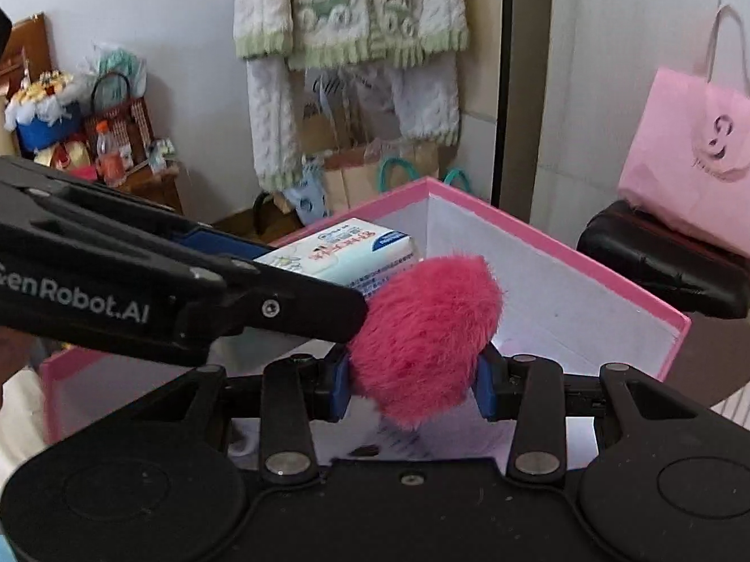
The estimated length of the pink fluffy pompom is 53 mm.
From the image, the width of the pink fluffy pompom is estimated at 35 mm.
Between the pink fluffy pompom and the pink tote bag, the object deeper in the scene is the pink tote bag.
